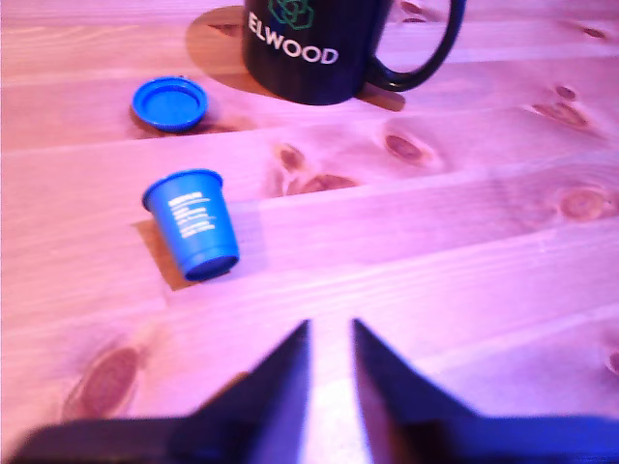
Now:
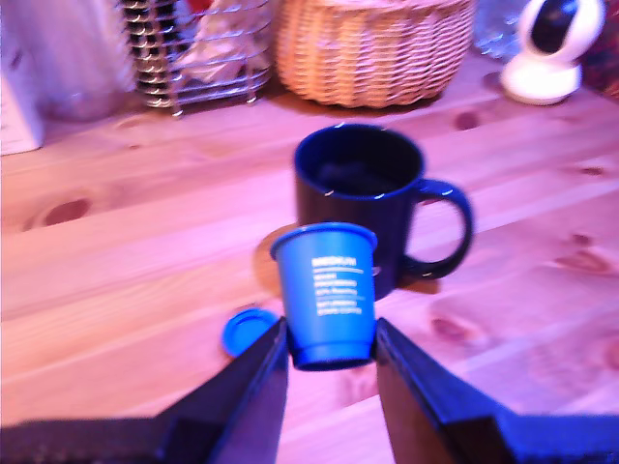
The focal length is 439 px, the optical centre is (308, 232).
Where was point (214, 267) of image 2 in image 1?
[138, 29]
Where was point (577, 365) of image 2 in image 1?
[530, 205]
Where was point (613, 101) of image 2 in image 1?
out of view
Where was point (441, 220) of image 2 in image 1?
[421, 42]
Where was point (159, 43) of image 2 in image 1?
out of view
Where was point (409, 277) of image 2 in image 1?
[371, 88]
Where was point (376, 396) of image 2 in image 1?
[308, 194]
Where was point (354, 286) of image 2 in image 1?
moved
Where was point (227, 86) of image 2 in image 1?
out of view
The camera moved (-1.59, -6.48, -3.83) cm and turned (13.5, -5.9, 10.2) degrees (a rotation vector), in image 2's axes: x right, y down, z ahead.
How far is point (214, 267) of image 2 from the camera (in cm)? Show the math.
In image 1: (138, 29)
Lens distortion: small
With the camera's turn undone = (138, 29) rotated by (-13.5, 5.9, -10.2) degrees = (176, 174)
Disparity in y = 174 - 267 = -93 px
Pixels from centre = 174 - 232 = -58 px
Depth = (focal length · move down - pixels from centre · move ahead) / disparity = (439 · (-6.48) - (-58) · (-3.83)) / (-93) = (-2844.72 - 222.14) / (-93) = -3066.86 / (-93) = 33.0 cm
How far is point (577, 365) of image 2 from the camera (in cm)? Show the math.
In image 1: (530, 205)
Lens distortion: small
With the camera's turn undone = (530, 205) rotated by (-13.5, 5.9, -10.2) degrees = (591, 264)
Disparity in y = 264 - 365 = -101 px
Pixels from centre = 264 - 232 = 32 px
Depth = (focal length · move down - pixels from centre · move ahead) / disparity = (439 · (-6.48) - 32 · (-3.83)) / (-101) = (-2844.72 - (-122.56)) / (-101) = -2722.16 / (-101) = 27.0 cm
